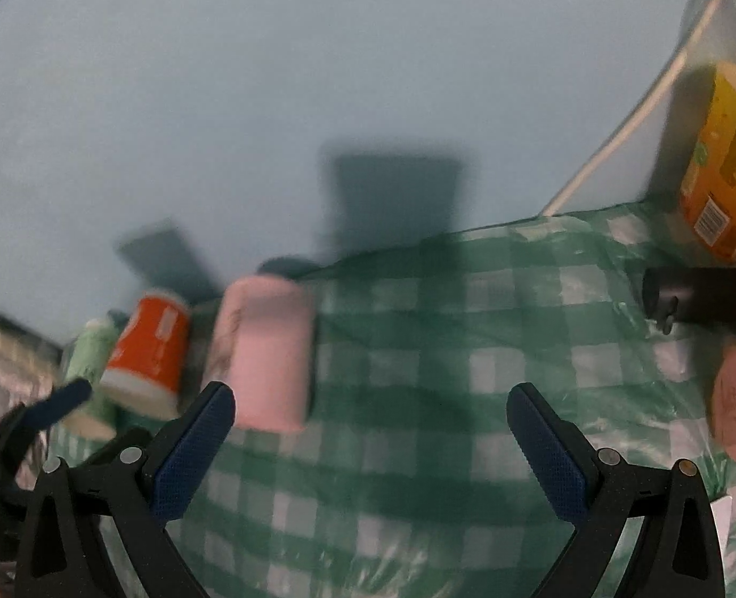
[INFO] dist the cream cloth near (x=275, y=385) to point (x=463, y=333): Not in view
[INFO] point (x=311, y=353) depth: 24.5 cm
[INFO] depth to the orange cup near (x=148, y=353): 23.4 cm
